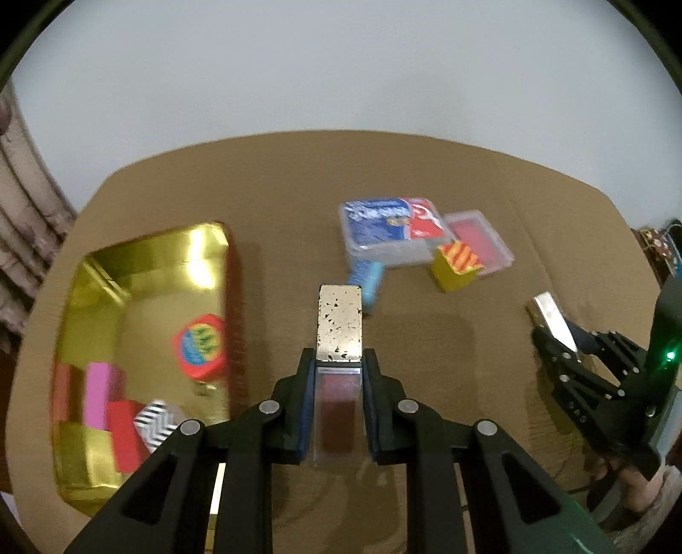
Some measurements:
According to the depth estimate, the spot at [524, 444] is 5.5 in from the camera.
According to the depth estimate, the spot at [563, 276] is 8.9 in from the camera.
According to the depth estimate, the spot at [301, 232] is 9.8 in from the camera.
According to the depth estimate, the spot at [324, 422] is 3.8 in from the camera.
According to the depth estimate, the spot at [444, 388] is 6.8 in from the camera.
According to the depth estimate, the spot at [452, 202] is 11.0 in from the camera.
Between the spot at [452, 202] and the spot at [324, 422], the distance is 11.0 in.
